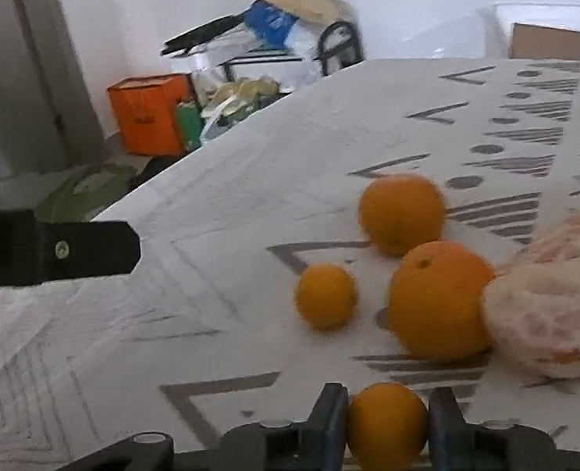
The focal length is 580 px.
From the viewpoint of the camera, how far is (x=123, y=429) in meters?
0.20

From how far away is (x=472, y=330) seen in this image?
6.98 inches

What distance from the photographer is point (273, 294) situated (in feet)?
0.81

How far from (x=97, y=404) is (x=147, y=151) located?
244.8 cm

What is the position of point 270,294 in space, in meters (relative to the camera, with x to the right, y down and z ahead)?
(-0.008, 0.025, 0.247)

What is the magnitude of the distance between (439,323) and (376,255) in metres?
0.07

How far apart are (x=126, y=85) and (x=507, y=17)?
5.429 ft

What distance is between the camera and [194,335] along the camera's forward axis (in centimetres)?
23.7

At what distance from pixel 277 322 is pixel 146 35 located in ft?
8.00

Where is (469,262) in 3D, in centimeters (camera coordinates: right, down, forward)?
(5.9, 0.9, 18.6)

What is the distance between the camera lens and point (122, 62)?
2579 mm

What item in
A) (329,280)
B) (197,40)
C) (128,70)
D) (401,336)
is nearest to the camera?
(401,336)

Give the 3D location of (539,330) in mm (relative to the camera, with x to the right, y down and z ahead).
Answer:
(74, 28, 161)

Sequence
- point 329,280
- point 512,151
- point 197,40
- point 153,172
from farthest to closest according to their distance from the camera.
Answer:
point 153,172 > point 197,40 > point 512,151 > point 329,280

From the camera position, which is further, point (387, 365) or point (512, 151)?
point (512, 151)

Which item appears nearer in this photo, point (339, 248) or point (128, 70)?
point (339, 248)

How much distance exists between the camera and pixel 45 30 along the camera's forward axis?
242.8 cm

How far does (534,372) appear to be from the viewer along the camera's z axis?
17.6cm

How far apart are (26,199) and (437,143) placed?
2.68 metres

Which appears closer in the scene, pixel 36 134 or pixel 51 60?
pixel 51 60

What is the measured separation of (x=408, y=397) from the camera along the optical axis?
0.12 meters

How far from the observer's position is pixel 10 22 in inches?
94.65

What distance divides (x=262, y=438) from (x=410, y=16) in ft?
5.89
